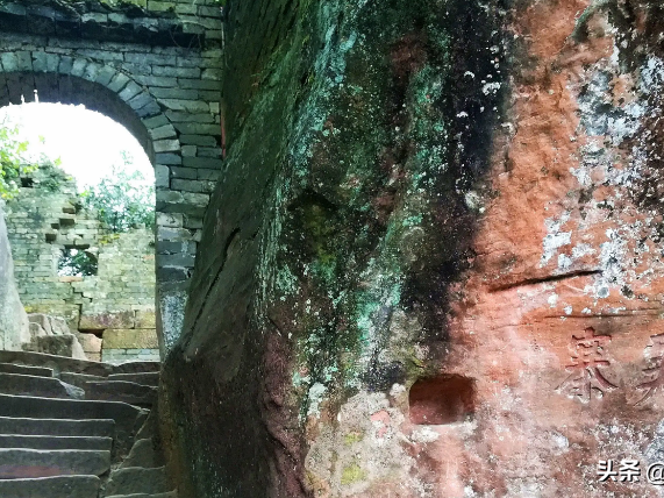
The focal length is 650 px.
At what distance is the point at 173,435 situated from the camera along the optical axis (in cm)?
334

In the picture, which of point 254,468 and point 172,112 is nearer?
point 254,468

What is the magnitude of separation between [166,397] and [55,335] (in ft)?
14.1

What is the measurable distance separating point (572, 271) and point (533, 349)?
237 millimetres

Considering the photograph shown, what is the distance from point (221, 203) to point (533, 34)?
1914 mm

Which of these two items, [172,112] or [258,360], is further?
[172,112]

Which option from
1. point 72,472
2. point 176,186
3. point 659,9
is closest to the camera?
point 659,9

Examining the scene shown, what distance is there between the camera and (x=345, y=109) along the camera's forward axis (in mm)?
1849

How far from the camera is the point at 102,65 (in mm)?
5208

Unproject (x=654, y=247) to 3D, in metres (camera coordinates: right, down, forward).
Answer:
(0.87, 0.00, 1.75)

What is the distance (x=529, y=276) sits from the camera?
1779 mm

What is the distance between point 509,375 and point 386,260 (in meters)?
0.46

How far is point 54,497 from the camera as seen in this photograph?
347 centimetres

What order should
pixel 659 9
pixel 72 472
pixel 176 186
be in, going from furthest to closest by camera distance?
pixel 176 186
pixel 72 472
pixel 659 9

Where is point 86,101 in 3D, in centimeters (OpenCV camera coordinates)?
(-206, -124, 549)

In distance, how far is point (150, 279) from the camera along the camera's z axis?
1059 cm

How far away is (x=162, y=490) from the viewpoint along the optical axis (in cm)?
347

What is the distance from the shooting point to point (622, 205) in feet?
5.78

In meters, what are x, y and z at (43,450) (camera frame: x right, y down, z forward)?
(-1.65, 1.16, 3.75)

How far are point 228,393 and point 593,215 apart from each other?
125 centimetres

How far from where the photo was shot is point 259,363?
6.05ft

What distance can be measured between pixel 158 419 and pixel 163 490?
1.80ft

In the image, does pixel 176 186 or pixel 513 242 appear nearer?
pixel 513 242
